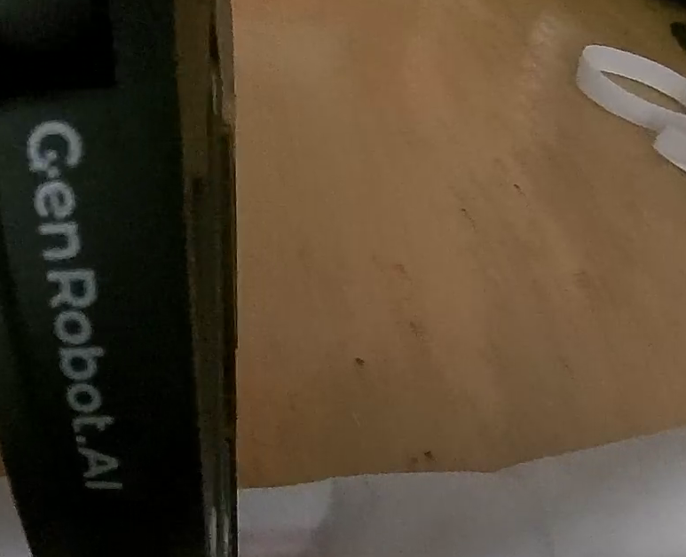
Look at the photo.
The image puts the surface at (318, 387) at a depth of 6.3 in.
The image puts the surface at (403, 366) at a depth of 6.6 in.
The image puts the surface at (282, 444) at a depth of 5.9 in.
